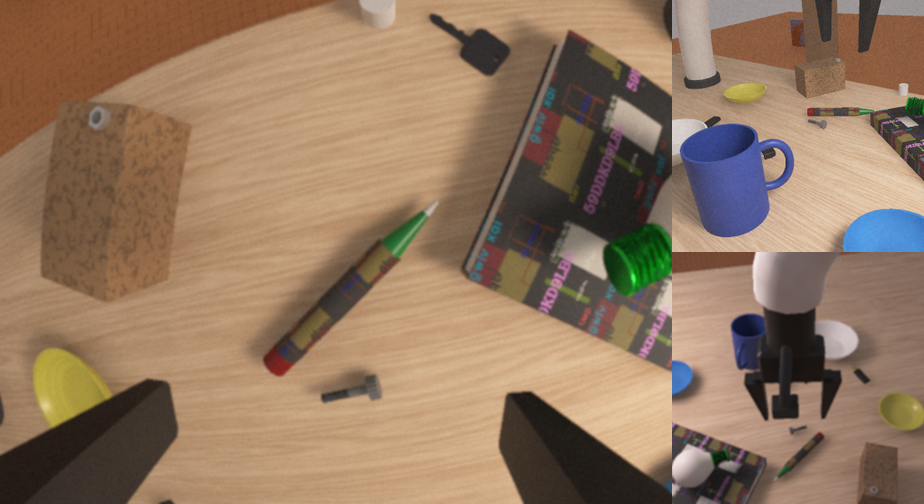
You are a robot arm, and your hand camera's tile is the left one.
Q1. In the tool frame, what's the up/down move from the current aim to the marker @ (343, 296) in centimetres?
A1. Up: 0.4 centimeters.

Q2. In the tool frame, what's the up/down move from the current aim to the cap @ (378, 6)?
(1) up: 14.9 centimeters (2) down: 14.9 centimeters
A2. 1

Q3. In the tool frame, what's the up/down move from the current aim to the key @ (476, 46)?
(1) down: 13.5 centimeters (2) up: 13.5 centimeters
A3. 2

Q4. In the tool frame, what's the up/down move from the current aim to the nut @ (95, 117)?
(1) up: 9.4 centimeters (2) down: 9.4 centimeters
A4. 1

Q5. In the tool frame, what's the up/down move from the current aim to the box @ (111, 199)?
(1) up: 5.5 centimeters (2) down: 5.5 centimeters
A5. 1

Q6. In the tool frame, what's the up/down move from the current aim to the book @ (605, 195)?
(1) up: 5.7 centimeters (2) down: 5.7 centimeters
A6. 1

